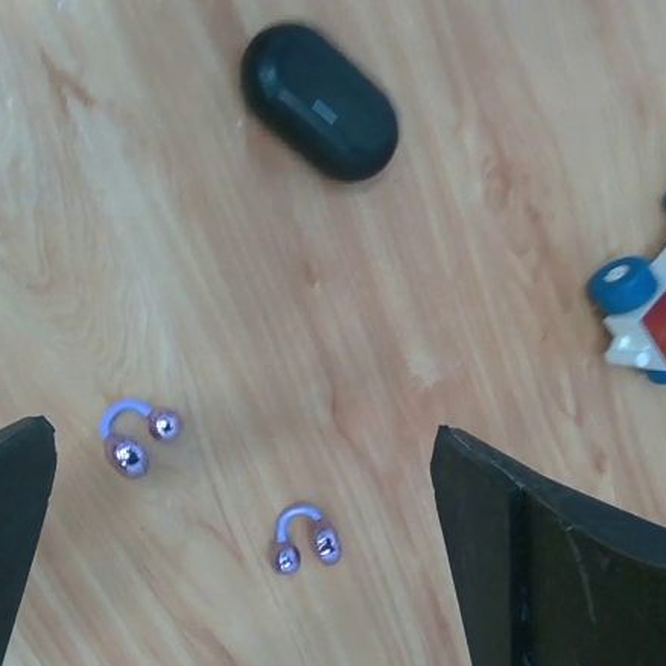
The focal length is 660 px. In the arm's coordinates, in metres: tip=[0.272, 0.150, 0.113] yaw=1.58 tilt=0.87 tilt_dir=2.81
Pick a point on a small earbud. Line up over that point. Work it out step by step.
Small earbud: pixel (126, 455)
Going straight down, the gripper lands at: (151, 391)
Offset right in the image ~ -0.011 m
Offset up in the image ~ -0.021 m
Image right, in the arm's axes = (cos(yaw), sin(yaw)) = (cos(1.58), sin(1.58)) = (-0.009, 1.000)
Image up, in the arm's axes = (-sin(yaw), cos(yaw)) = (-1.000, -0.009)
Move = offset right * image right + offset up * image up = -0.011 * (-0.009, 1.000) + (-0.021) * (-1.000, -0.009) = (0.021, -0.011) m
Goal = tip + move = (0.272, 0.150) + (0.021, -0.011) = (0.293, 0.139) m
Length of the move = sqrt(0.021**2 + (-0.011)**2) = 0.024 m
Lined up already (within 0.02 m)? 0.024 >= 0.02, so no
